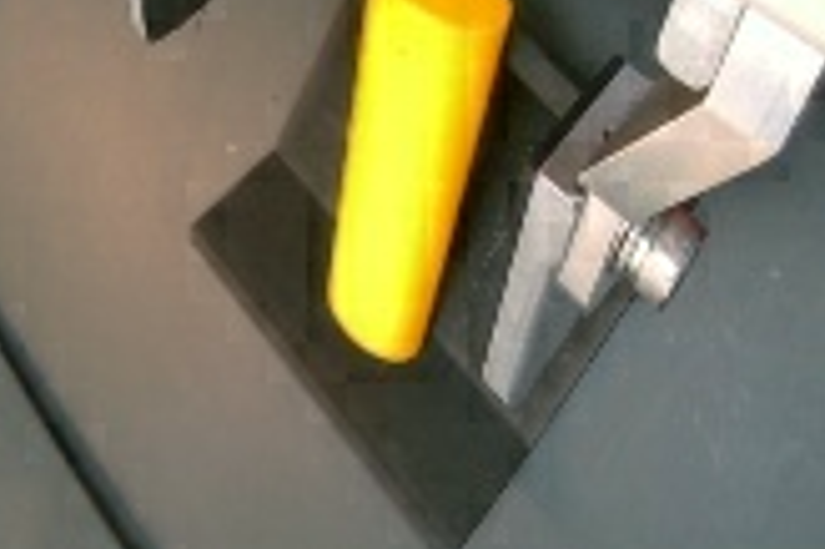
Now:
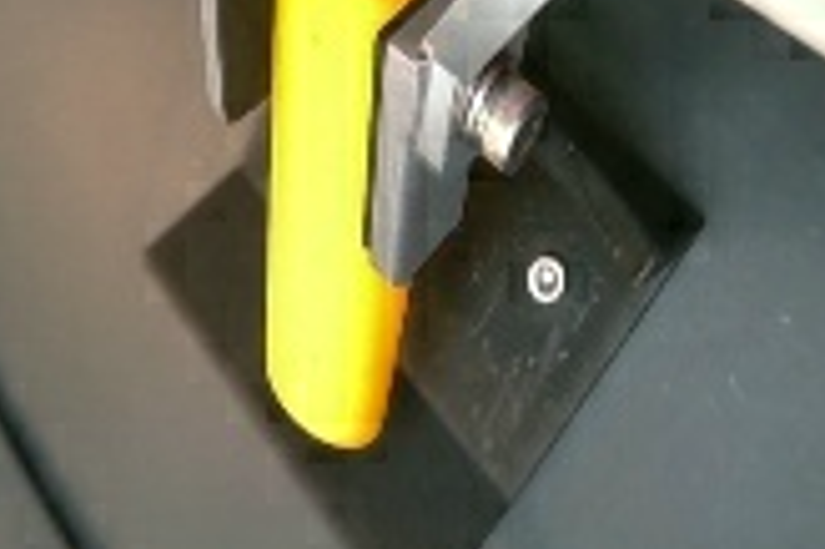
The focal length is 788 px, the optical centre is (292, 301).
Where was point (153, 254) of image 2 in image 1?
[194, 230]
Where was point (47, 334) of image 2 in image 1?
[80, 315]
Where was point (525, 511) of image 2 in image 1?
[544, 456]
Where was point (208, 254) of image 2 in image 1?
[250, 229]
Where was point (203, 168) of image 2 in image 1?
[238, 153]
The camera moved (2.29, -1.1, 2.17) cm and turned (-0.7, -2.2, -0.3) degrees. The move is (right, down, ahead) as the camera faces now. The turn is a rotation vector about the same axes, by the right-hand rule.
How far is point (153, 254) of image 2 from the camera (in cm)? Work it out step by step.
Match in image 1: (194, 230)
Lens distortion: small, but non-square pixels can throw off triangulation
Depth: about 25.1 cm
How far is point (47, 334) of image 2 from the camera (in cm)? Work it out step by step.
Match in image 1: (80, 315)
Lens distortion: small
Corrected for the turn = (80, 315) rotated by (0.7, 2.2, 0.3) degrees = (112, 304)
Shift in x = 112 - 47 = 65 px
Pixels from centre = 112 - 292 = -180 px
Depth = (focal length * move right - pixels from centre * move ahead) / shift = (788 * 2.29 - (-180) * 2.17) / 65 = (1804.52 - (-390.6)) / 65 = 2195.12 / 65 = 33.8 cm
